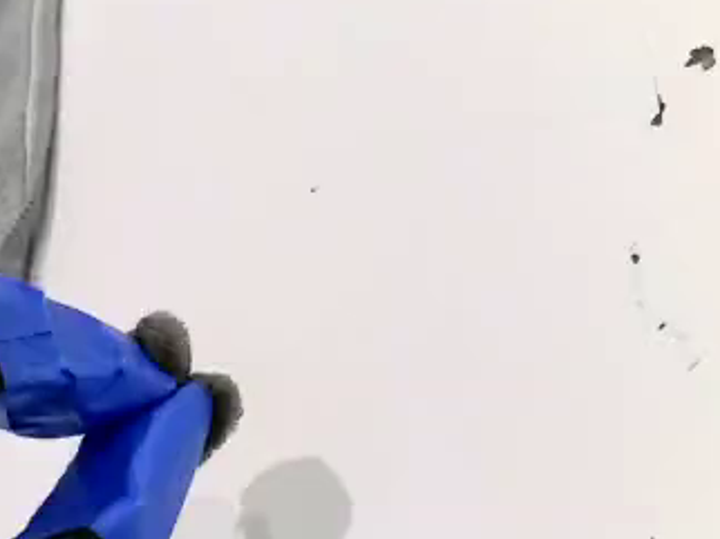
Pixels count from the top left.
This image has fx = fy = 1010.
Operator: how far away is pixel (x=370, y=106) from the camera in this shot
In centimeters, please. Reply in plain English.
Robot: The camera is separated from pixel (x=370, y=106) by 17.5 centimeters.
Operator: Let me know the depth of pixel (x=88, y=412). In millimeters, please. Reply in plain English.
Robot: Relative to the camera, pixel (x=88, y=412) sits at a depth of 112 millimeters.
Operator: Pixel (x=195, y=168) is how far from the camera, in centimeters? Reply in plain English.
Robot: Pixel (x=195, y=168) has a depth from the camera of 20.0 centimeters.
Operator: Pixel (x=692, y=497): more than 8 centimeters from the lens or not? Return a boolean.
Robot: True
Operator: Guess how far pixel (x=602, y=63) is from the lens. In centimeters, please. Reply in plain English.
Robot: Pixel (x=602, y=63) sits 14.8 centimeters from the camera.
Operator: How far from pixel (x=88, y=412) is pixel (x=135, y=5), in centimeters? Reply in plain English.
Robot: The estimated distance from pixel (x=88, y=412) to pixel (x=135, y=5) is 14.8 centimeters.
